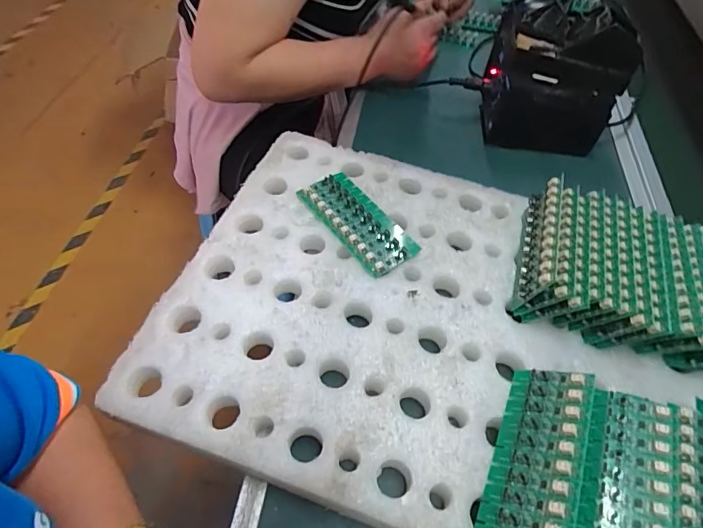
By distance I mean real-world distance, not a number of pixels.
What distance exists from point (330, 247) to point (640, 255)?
28.7 centimetres

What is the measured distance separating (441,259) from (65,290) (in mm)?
1304

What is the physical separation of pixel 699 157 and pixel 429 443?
99.8 centimetres

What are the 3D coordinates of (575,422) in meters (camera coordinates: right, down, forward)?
(0.161, 0.114, 0.326)

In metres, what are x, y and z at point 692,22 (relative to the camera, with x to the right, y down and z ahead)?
(0.642, -0.454, 0.852)

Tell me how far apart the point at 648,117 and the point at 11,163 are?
7.043 feet

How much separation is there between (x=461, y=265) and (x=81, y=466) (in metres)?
0.358

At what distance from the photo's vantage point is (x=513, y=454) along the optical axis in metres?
0.334

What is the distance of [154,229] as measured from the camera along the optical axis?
1487mm

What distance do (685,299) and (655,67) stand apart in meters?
0.830

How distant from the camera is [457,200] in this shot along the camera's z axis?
0.512 m

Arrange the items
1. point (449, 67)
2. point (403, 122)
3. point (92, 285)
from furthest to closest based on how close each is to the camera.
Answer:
point (92, 285) → point (449, 67) → point (403, 122)

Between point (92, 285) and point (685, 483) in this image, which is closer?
point (685, 483)

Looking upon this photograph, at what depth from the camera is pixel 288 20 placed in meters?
0.624

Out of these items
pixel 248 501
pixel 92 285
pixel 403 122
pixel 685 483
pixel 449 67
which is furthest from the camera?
pixel 92 285

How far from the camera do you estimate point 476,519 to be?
0.317m

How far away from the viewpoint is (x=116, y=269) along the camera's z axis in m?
1.407

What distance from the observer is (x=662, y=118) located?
1.012 meters

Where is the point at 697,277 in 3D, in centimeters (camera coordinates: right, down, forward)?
(31.0, 1.2, 40.4)

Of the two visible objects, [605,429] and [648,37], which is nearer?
[605,429]

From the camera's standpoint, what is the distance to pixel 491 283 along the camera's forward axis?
1.459 feet

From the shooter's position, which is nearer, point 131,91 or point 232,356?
point 232,356

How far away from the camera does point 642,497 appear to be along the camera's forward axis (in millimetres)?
297
